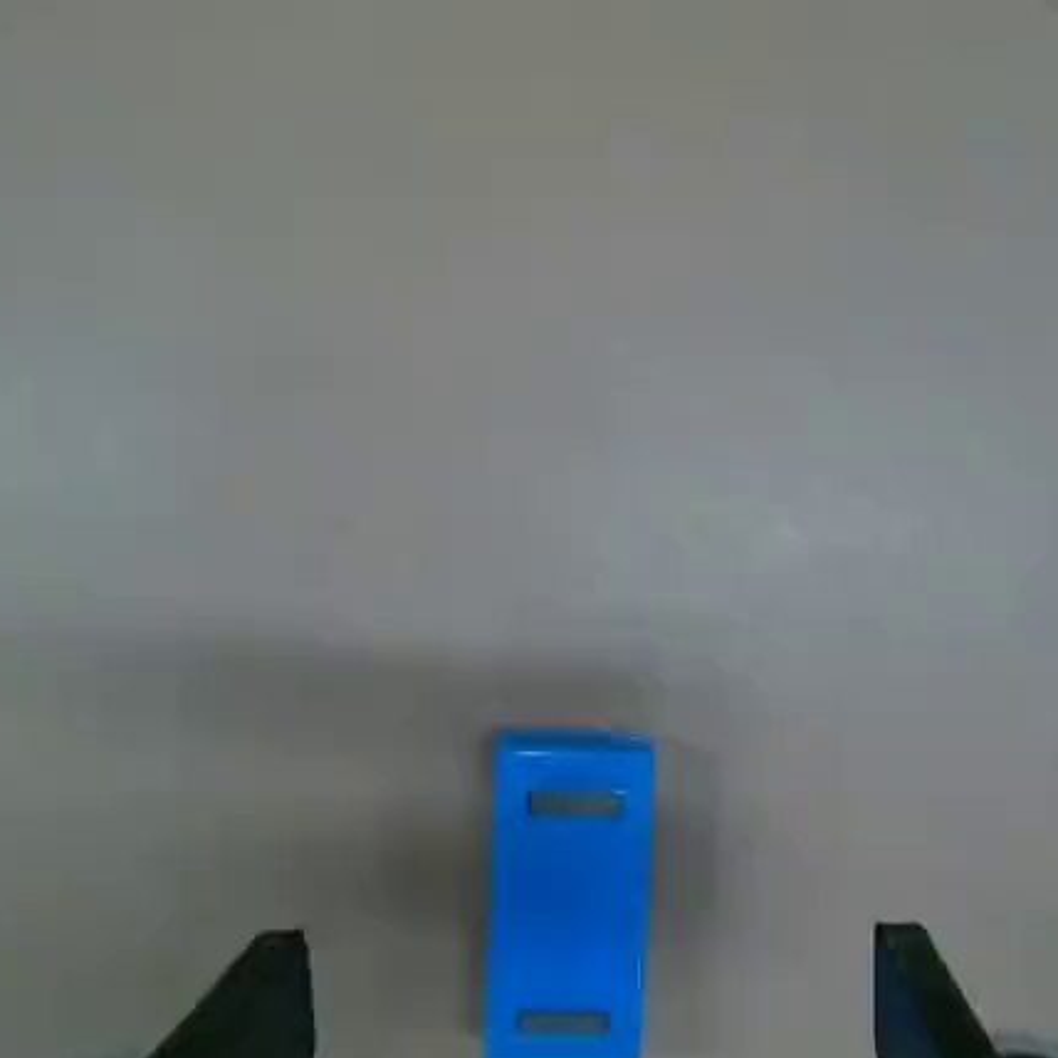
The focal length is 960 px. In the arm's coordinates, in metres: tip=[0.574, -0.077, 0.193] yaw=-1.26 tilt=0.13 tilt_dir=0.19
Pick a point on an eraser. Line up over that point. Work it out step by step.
Eraser: pixel (569, 896)
Where the gripper would land: (622, 772)
Offset right in the image: about -0.017 m
Offset up in the image: about -0.040 m
Image right, in the arm's axes = (cos(yaw), sin(yaw)) = (cos(-1.26), sin(-1.26)) = (0.306, -0.952)
Image up, in the arm's axes = (-sin(yaw), cos(yaw)) = (0.952, 0.306)
Move = offset right * image right + offset up * image up = -0.017 * (0.306, -0.952) + (-0.040) * (0.952, 0.306) = (-0.043, 0.004) m
Goal = tip + move = (0.574, -0.077) + (-0.043, 0.004) = (0.531, -0.073) m
Distance to move = sqrt((-0.043)^2 + 0.004^2) = 0.043 m
Lined up before the move (within 0.02 m)? 0.043 >= 0.02, so no
